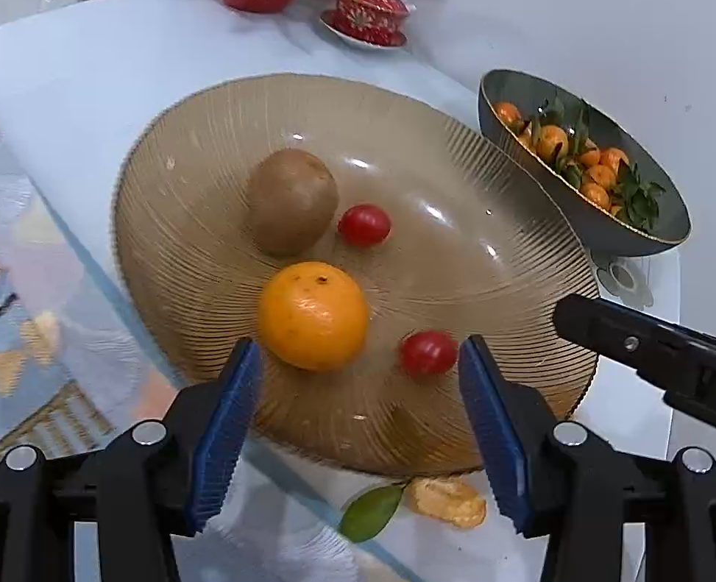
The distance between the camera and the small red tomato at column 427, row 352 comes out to 10 inches.
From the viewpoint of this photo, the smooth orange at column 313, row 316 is 8 inches away.
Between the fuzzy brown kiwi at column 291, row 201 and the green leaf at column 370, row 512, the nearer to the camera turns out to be the green leaf.
